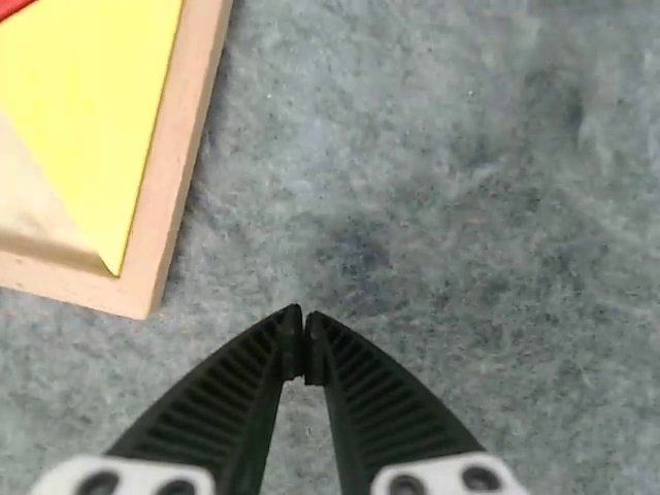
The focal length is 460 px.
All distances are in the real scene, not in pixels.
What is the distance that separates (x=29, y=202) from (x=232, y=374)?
81mm

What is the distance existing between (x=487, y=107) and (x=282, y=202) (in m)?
0.066

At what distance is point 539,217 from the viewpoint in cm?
14.1

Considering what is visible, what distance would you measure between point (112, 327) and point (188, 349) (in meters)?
0.023

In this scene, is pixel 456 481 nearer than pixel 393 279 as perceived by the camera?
Yes

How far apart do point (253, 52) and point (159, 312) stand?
0.080 metres

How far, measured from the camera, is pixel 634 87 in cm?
13.8

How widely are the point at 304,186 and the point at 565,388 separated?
0.337ft

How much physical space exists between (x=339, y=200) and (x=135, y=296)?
0.063 metres

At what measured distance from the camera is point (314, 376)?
117 mm

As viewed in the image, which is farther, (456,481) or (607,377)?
(607,377)

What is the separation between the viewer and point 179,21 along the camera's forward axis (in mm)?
121

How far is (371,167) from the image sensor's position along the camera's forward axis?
0.137 m

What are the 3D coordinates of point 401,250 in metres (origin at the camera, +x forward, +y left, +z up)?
(0.140, -0.019, -0.001)

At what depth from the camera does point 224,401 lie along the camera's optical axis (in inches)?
3.63

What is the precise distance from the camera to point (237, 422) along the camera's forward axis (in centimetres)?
8.8

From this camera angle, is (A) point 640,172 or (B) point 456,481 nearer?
(B) point 456,481

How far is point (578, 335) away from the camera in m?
0.145

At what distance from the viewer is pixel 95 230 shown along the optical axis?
0.130 metres

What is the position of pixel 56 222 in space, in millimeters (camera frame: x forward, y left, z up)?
(130, 79, 7)

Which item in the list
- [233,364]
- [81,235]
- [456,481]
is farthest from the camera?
[81,235]

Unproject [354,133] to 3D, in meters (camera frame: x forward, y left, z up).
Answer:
(0.136, -0.004, 0.034)

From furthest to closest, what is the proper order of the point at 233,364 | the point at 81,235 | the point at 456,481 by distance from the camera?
the point at 81,235
the point at 233,364
the point at 456,481
